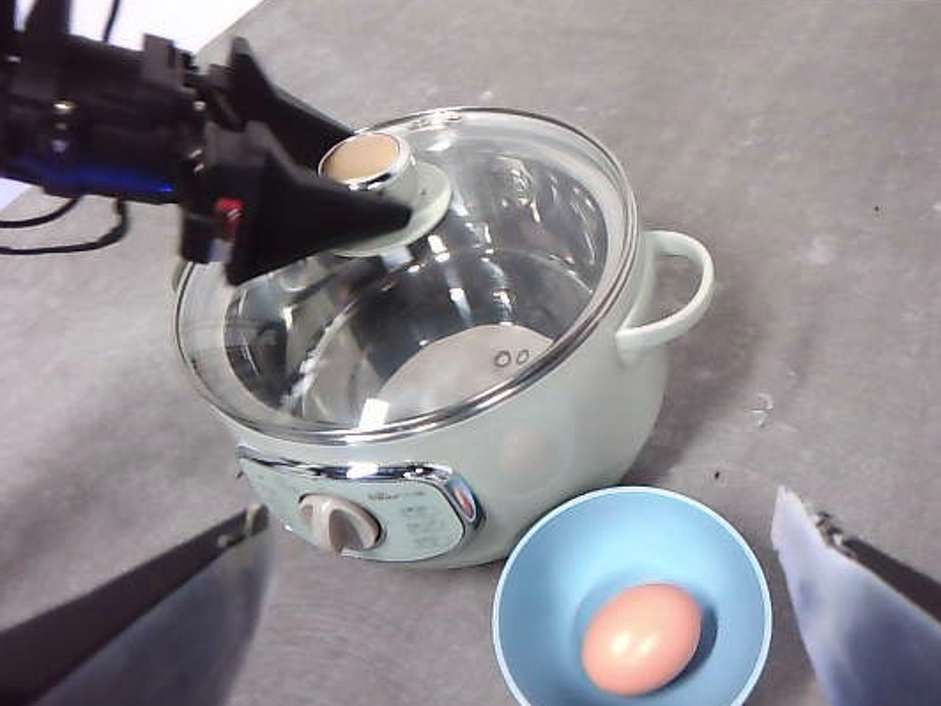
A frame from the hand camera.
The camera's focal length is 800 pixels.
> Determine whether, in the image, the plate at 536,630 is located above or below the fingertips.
Below
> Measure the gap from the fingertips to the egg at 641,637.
About 244 mm
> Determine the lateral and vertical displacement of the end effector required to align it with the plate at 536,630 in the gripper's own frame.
Right by 3 mm, then down by 178 mm
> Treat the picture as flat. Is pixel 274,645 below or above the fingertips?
Below
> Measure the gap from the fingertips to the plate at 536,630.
About 263 mm
